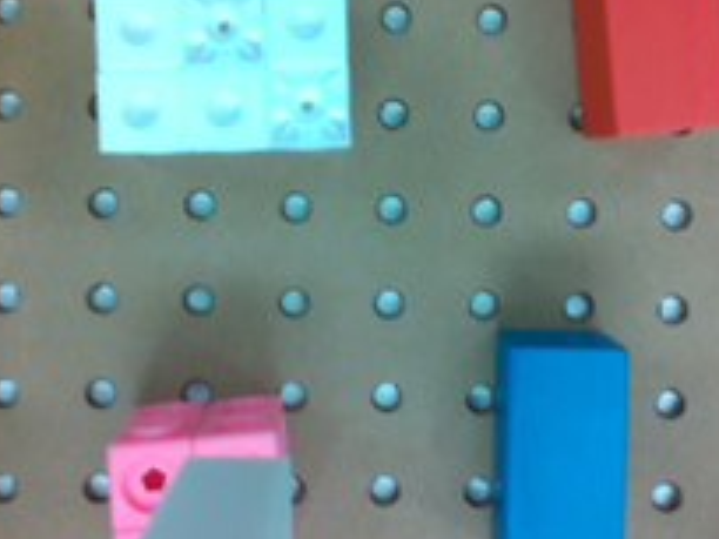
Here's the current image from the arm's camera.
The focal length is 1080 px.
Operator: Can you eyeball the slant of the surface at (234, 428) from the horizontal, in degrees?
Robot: Around 87°.
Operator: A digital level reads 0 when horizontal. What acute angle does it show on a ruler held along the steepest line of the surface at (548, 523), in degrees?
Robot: Around 2°.
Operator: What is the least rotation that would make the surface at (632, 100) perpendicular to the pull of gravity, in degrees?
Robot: Around 1°.
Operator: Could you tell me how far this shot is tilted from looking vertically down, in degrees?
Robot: Around 6°.
